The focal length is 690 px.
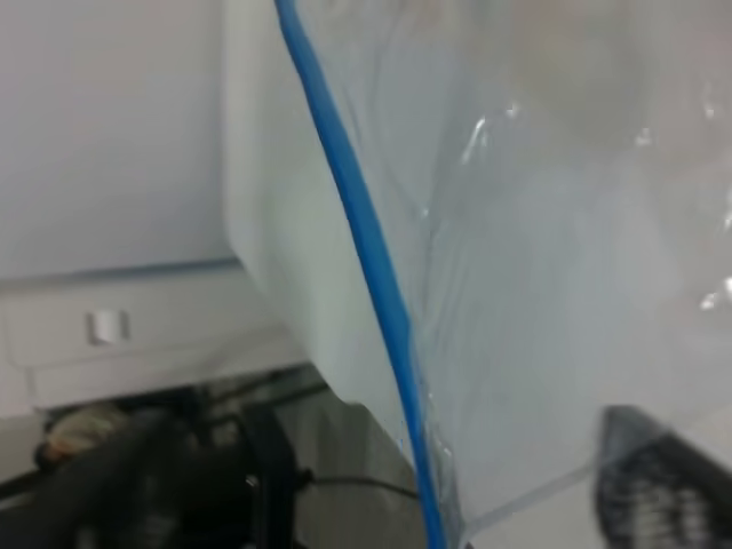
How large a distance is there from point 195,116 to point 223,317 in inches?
23.29

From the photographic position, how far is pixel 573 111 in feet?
0.861

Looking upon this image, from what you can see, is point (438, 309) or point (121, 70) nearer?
point (438, 309)

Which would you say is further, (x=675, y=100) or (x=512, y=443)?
(x=512, y=443)

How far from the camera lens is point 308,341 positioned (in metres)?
0.574

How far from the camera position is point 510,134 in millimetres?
301

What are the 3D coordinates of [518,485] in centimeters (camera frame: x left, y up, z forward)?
(-6.8, -9.6, 31.8)

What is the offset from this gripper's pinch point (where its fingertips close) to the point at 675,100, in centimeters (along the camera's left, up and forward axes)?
(-9.3, 8.4, 9.9)

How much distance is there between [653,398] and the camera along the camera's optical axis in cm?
24.3

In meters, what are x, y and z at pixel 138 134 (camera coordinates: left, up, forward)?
(0.257, 0.158, 0.786)

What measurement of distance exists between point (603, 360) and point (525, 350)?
4.6 cm

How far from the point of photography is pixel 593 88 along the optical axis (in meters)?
0.251

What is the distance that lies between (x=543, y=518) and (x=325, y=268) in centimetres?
26.4

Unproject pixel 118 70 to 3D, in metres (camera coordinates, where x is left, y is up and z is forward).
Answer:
(0.264, 0.216, 0.742)

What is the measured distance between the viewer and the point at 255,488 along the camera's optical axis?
0.542m

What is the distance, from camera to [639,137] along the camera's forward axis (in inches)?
9.23

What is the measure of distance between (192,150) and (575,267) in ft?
2.062

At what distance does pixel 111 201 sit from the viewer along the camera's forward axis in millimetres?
824

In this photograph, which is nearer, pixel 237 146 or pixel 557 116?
pixel 557 116

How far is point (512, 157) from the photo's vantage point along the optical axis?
11.84 inches

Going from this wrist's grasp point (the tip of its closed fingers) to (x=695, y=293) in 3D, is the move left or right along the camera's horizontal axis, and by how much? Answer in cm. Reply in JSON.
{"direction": "right", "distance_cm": 10.0}

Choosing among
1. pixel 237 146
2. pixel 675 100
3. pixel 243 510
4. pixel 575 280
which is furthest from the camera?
pixel 237 146

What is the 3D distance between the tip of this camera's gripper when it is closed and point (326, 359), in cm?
42.2

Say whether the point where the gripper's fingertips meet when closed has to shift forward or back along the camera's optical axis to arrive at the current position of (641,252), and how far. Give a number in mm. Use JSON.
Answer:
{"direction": "forward", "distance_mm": 120}

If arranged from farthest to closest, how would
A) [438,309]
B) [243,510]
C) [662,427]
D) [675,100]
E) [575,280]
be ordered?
[243,510] > [438,309] > [575,280] > [675,100] > [662,427]

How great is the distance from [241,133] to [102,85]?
0.176 meters

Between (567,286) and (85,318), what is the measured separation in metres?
1.130
